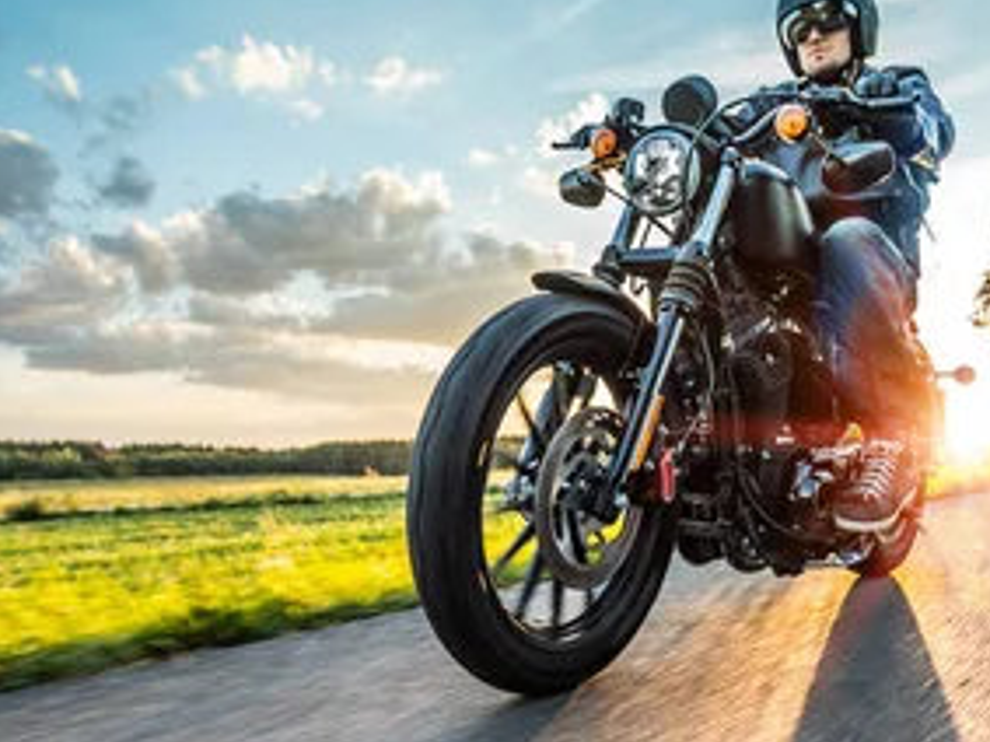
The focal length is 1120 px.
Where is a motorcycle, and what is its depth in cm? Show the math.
Location: (652, 393)
Edges: (484, 680), (834, 92)
Size in pixels = sqrt((834 - 484)**2 + (680 - 92)**2) = 684 px
True size ~ 124.4 cm
Depth = focal length * true size / size in pixels = 1120 * 124.4 / 684 = 203.7 cm
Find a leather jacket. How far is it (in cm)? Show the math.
Location: (890, 124)
Edges: (883, 68), (914, 274)
Size in pixels = sqrt((914 - 883)**2 + (274 - 68)**2) = 208 px
True size ~ 50.5 cm
Depth = focal length * true size / size in pixels = 1120 * 50.5 / 208 = 271.9 cm
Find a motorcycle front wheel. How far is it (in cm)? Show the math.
Location: (529, 502)
Edges: (529, 694), (533, 299)
Size in pixels = sqrt((533 - 529)**2 + (694 - 299)**2) = 395 px
True size ~ 65.1 cm
Depth = focal length * true size / size in pixels = 1120 * 65.1 / 395 = 184.6 cm
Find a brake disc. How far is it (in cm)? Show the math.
Location: (564, 512)
Edges: (578, 411), (578, 589)
Size in pixels = 589 - 411 = 178 px
True size ~ 30.2 cm
Depth = focal length * true size / size in pixels = 1120 * 30.2 / 178 = 190.0 cm
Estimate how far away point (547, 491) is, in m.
1.811
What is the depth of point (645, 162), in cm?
208.7
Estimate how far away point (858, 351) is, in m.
2.486
